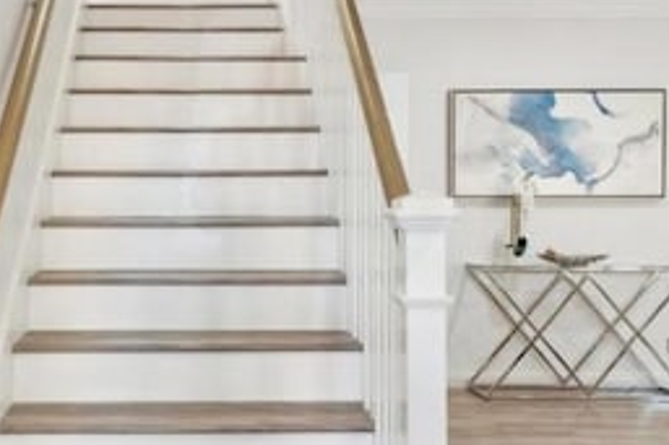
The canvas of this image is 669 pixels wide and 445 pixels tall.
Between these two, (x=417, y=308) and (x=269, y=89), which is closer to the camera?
(x=417, y=308)

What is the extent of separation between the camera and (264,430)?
2789 millimetres

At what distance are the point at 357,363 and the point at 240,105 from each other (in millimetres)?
1731

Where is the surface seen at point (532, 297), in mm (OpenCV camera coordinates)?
(1216, 470, 6527)

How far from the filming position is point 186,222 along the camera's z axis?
367cm

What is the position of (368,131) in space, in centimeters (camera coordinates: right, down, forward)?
(9, -26, 288)

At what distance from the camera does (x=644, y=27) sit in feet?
21.9

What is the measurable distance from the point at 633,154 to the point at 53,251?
14.0ft

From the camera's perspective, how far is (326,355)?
307 cm

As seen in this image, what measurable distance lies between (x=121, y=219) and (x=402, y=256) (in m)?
1.60

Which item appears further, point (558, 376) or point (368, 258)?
point (558, 376)

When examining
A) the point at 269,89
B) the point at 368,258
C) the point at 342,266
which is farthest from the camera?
the point at 269,89

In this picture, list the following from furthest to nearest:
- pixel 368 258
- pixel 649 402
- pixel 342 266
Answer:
pixel 649 402
pixel 342 266
pixel 368 258

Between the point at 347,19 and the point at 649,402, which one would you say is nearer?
the point at 347,19

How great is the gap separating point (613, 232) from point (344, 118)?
363cm

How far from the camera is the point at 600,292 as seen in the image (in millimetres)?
6543

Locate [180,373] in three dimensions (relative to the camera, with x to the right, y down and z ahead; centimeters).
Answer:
(-48, 46, 307)

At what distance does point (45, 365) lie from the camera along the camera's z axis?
298 cm

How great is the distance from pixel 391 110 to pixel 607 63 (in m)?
1.42

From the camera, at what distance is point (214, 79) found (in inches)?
188

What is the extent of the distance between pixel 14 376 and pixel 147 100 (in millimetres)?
1752

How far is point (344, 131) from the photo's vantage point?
351cm

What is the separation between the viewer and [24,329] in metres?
3.21
